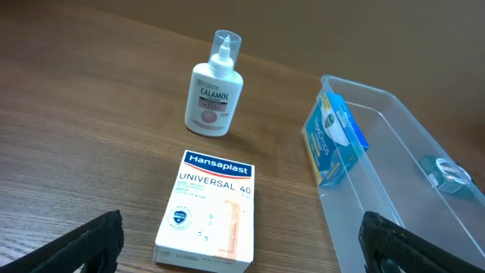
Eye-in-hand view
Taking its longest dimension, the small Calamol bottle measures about 139 mm.
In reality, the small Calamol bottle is 62 mm wide.
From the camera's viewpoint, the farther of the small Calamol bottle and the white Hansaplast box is the small Calamol bottle.
